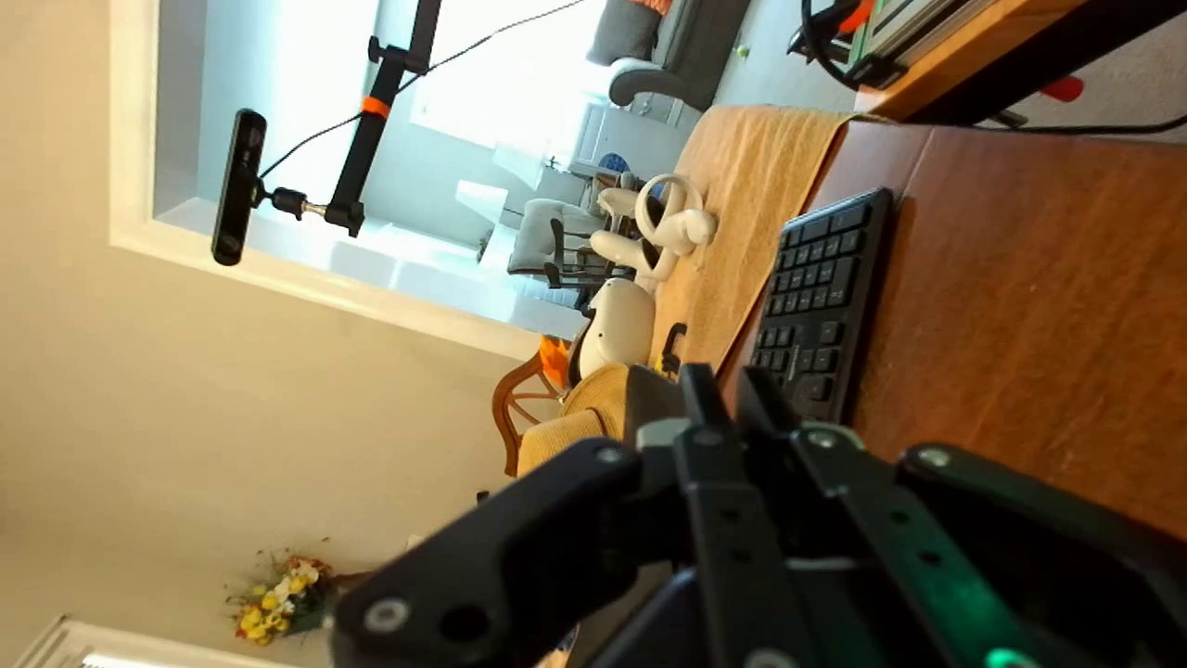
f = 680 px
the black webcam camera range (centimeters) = 76.6
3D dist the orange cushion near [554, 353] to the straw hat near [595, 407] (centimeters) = 17.2
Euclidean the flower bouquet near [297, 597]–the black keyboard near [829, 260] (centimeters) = 255.2
